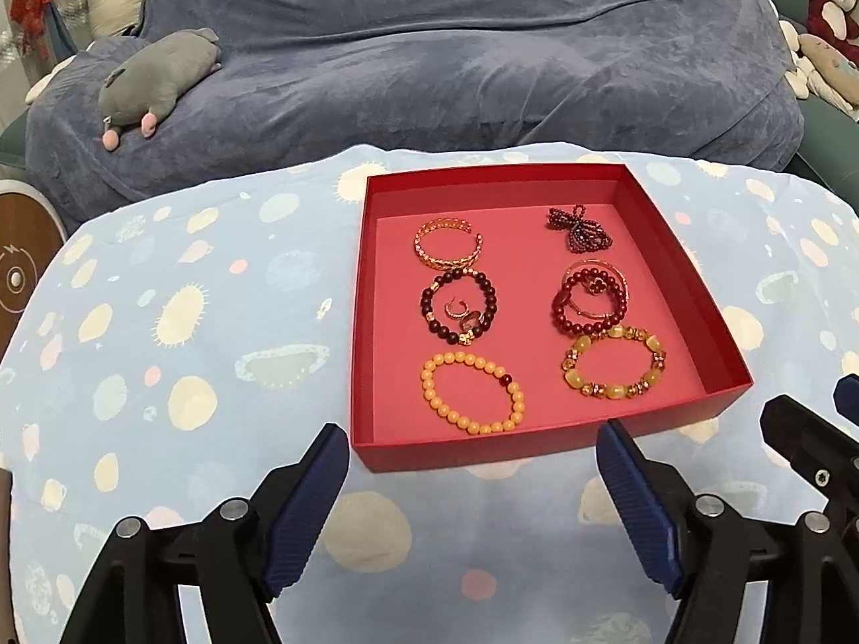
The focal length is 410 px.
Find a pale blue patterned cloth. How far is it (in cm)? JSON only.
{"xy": [485, 603], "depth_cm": 18.2}
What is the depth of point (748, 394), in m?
0.26
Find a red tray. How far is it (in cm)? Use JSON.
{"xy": [526, 186], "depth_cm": 36.0}
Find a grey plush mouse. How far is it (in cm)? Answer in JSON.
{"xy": [165, 63], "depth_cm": 65.8}
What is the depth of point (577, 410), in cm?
25.4
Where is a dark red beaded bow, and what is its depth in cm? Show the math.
Pixel: (588, 237)
Opposite edges: (561, 209), (596, 251)
Apparent size = sqrt((596 - 561)**2 + (251 - 209)**2) = 55 px
True size ~ 4.9 cm
Depth = focal length * true size / apparent size = 410 * 4.9 / 55 = 36.5 cm
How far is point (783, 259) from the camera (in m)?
0.35
